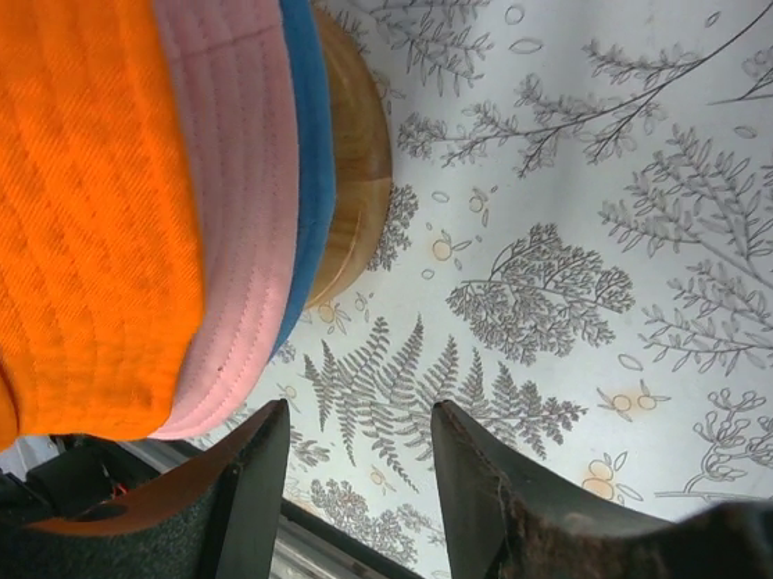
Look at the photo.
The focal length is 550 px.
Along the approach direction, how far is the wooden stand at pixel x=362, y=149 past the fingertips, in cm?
12.5 cm

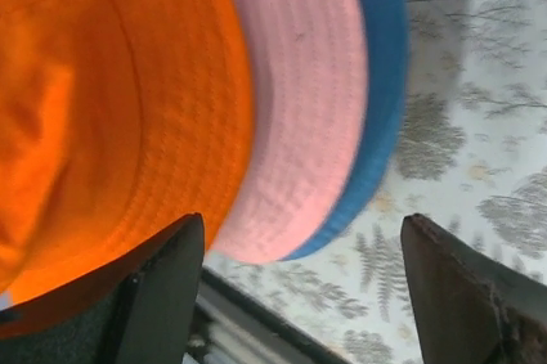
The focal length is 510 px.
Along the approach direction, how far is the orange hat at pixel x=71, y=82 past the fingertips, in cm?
4.5 cm

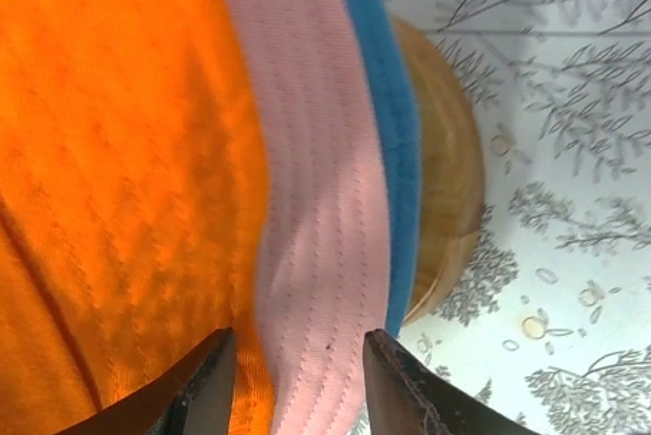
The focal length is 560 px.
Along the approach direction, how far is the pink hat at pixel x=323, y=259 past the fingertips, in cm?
1.2 cm

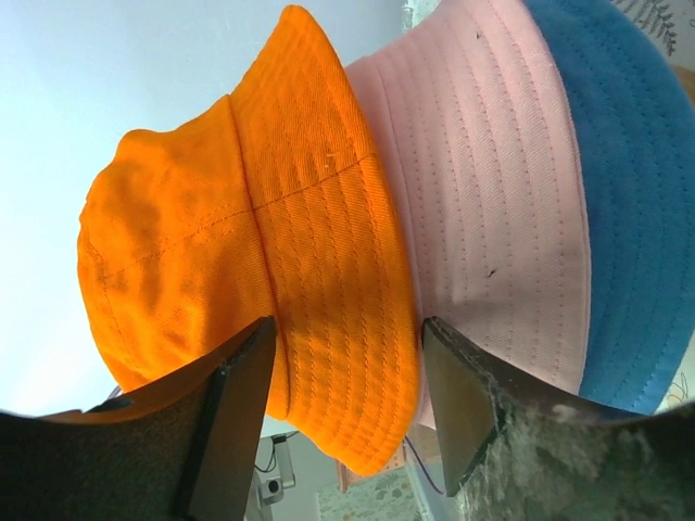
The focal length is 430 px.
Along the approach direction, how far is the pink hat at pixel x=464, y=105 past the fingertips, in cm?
3.9 cm

